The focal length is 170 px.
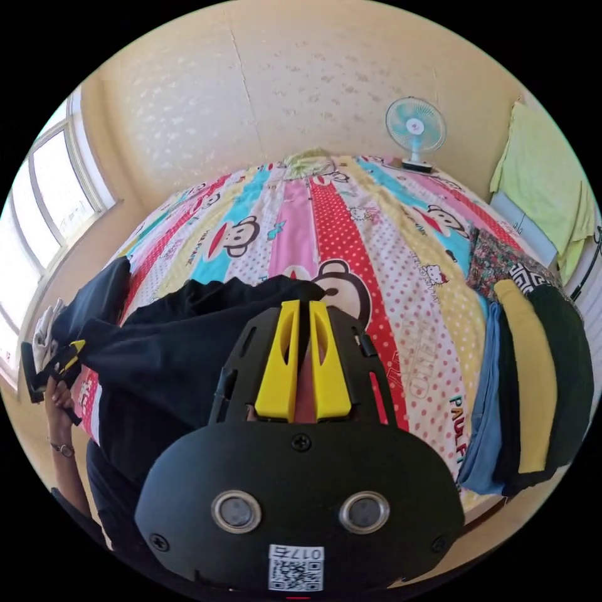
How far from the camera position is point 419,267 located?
35.4 cm

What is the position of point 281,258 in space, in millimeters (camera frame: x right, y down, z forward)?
(-50, -125, 436)

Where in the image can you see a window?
(43,213)

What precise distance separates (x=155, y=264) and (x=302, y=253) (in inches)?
22.81

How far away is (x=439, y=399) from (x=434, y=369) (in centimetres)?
5.2

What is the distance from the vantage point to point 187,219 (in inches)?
29.08

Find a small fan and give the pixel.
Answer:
[415, 128]

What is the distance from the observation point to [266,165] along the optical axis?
110.3 centimetres

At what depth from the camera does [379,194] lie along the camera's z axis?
59.5 cm

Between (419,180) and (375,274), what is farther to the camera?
(419,180)

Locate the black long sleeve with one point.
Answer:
(181, 351)

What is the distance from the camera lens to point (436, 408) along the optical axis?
0.644 ft

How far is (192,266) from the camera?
480 mm

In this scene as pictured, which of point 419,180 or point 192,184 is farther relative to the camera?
point 192,184

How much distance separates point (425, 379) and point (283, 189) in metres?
0.924

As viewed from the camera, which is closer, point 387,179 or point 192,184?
point 387,179

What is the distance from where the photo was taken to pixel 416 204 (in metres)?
0.534

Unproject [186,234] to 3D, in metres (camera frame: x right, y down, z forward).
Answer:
(-0.492, -0.314, 0.621)

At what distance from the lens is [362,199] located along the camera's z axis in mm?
573

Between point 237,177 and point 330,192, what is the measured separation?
2.850ft

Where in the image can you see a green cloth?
[545, 189]
